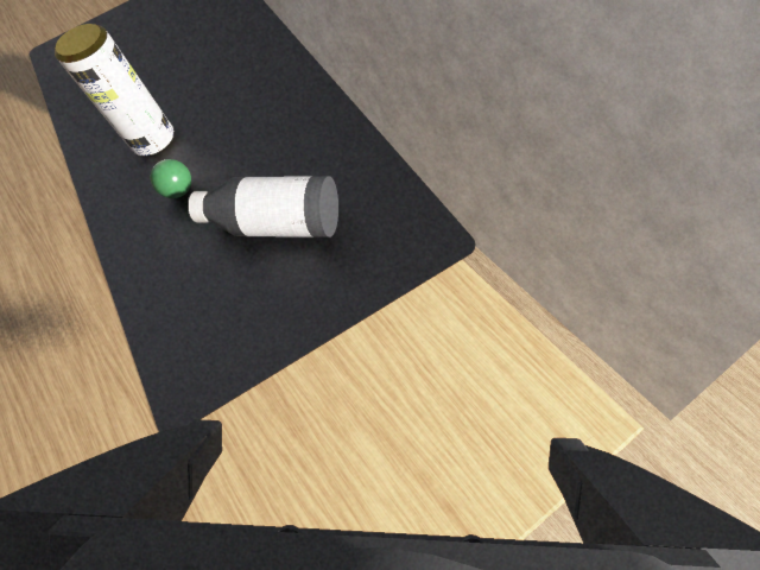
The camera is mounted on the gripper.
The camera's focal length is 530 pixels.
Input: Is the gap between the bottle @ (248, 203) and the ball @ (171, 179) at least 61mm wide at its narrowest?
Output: No.
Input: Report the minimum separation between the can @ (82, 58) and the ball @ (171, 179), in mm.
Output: ~48mm.
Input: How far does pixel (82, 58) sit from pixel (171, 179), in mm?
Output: ~130mm.
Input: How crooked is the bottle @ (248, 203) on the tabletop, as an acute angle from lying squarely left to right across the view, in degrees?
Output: ~8°.
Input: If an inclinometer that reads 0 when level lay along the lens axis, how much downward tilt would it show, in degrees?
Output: ~59°.
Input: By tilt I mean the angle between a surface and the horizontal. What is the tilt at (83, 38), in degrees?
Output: ~0°.
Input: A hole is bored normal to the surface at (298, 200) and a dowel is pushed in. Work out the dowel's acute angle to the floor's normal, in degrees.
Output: ~25°.
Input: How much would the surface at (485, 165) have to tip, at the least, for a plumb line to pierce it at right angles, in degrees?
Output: ~90°.
